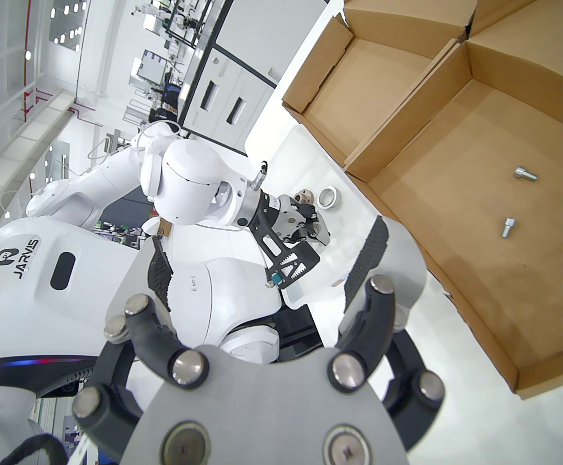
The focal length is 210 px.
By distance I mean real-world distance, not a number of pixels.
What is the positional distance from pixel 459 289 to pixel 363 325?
0.270 m

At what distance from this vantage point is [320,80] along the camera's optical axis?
1.672ft

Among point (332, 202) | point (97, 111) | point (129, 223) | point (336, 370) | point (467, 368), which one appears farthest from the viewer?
point (97, 111)

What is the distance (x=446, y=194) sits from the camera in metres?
0.272

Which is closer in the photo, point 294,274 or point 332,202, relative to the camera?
point 294,274

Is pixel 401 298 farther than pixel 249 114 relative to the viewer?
No

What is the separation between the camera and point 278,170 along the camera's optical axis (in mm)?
492

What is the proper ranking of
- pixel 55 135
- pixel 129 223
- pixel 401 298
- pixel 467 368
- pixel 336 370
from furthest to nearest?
1. pixel 55 135
2. pixel 129 223
3. pixel 467 368
4. pixel 401 298
5. pixel 336 370

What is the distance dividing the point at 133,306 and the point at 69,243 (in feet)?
1.350

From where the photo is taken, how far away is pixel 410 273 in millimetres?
75

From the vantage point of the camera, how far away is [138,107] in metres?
5.760

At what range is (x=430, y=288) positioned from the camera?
269mm

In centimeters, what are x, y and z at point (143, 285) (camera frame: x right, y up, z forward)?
(-5.4, -2.6, 8.8)

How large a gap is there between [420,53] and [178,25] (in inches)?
146.63

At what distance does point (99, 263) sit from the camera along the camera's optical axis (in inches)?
14.65

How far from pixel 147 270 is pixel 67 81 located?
27.754ft

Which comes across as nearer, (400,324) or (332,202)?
(400,324)

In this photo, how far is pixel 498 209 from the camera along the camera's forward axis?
0.739 ft

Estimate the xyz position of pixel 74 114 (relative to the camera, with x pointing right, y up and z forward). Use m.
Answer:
(-5.462, 3.014, 5.574)

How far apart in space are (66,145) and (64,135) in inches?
10.24

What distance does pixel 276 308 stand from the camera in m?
0.539

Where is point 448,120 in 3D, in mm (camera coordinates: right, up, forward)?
(257, 148, 284)

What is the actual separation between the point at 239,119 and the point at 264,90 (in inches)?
6.51
